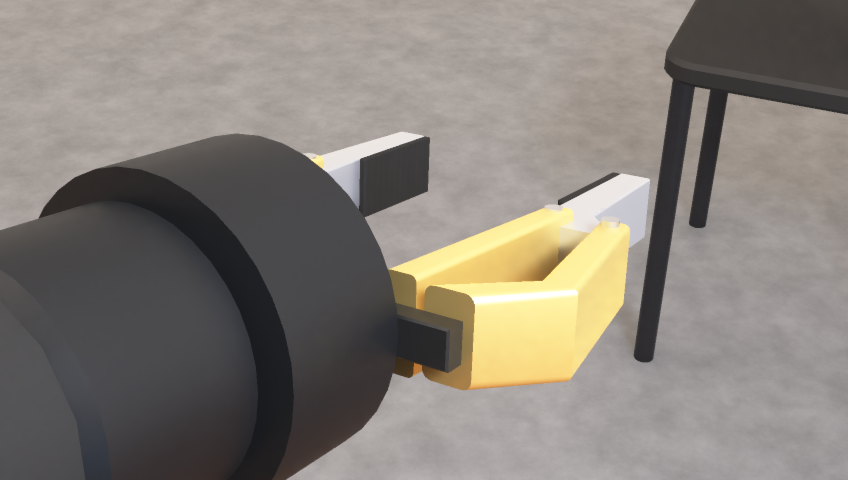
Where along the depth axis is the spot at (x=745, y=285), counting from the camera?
about 188.1cm
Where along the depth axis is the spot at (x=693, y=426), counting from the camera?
about 161.0cm
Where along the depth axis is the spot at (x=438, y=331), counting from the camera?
about 24.4cm
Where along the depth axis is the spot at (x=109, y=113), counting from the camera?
about 231.7cm
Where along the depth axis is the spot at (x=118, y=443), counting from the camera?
about 19.5cm
